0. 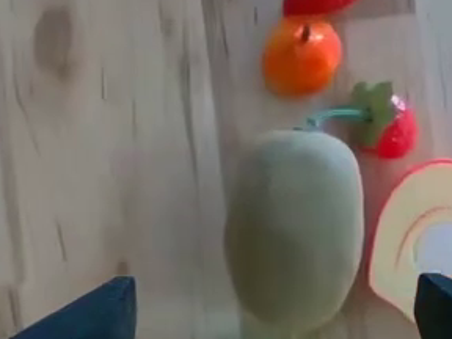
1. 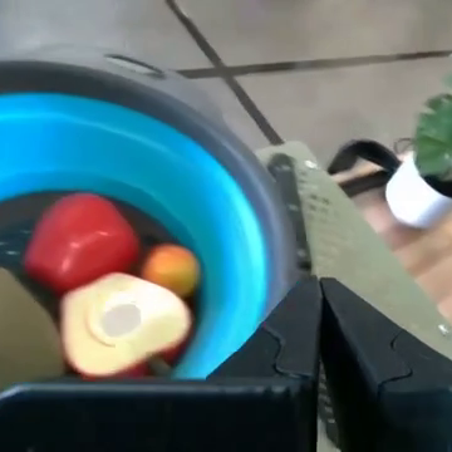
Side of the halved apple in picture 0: right.
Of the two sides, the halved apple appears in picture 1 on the left.
